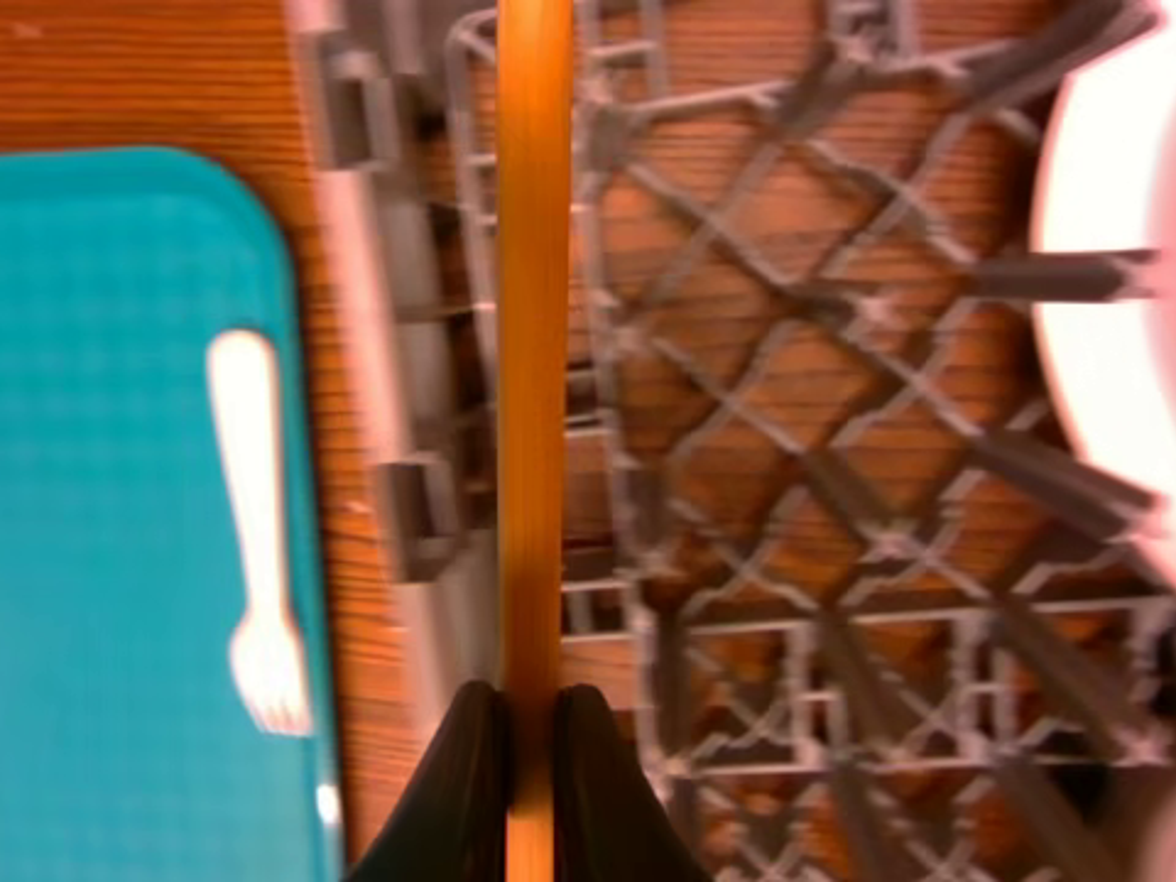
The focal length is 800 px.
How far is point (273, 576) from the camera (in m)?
0.295
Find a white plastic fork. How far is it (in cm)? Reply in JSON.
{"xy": [243, 358], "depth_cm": 28.0}
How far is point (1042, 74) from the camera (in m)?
0.203
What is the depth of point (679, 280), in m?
0.257
